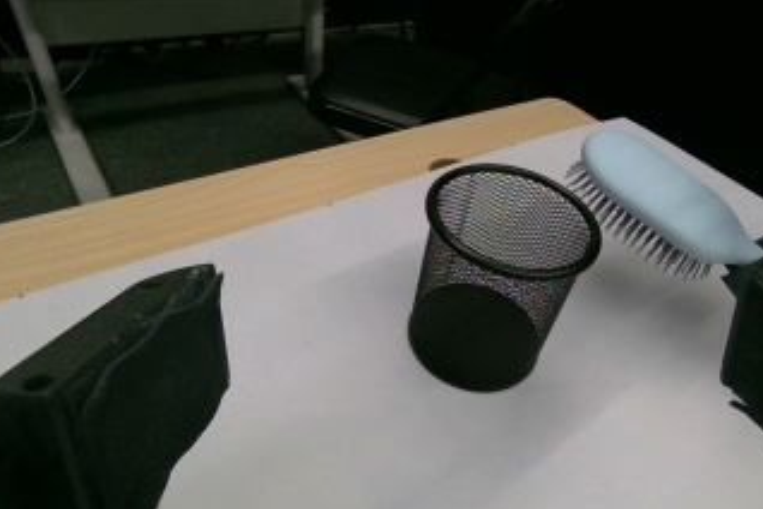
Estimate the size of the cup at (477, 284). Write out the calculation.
Real span: about 12.5 cm
Opposite edges: (430, 368), (539, 176)
Span in pixels = sqrt((539 - 430)^2 + (368 - 176)^2) = 221 px
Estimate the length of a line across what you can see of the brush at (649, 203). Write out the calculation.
Real span: about 11.5 cm
Opposite edges: (580, 154), (733, 263)
Span in pixels = sqrt((733 - 580)^2 + (263 - 154)^2) = 188 px
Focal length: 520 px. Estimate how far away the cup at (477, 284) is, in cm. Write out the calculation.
Depth = focal length * real span / span in pixels = 520 * 12.5 / 221 = 29.4 cm
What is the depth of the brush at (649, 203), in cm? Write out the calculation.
Depth = focal length * real span / span in pixels = 520 * 11.5 / 188 = 31.8 cm
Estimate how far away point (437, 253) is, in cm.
25.6
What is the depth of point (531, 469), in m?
0.273
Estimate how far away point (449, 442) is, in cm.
27.5
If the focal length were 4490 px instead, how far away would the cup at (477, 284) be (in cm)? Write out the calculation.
Depth = focal length * real span / span in pixels = 4490 * 12.5 / 221 = 254.0 cm
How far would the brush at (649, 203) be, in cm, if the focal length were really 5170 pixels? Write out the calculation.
Depth = focal length * real span / span in pixels = 5170 * 11.5 / 188 = 316.2 cm
